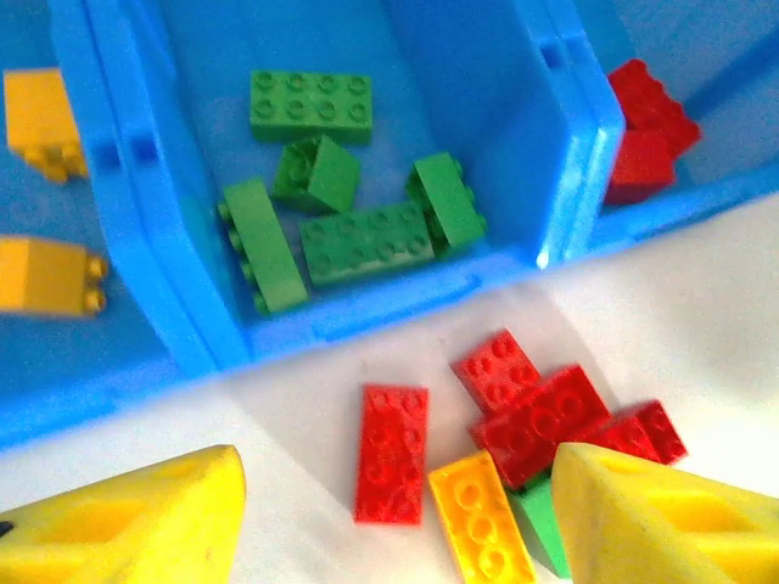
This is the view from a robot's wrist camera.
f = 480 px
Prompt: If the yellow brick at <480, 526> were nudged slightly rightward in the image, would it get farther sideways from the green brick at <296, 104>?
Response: yes

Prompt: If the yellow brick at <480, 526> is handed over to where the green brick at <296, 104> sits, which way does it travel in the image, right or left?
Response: left

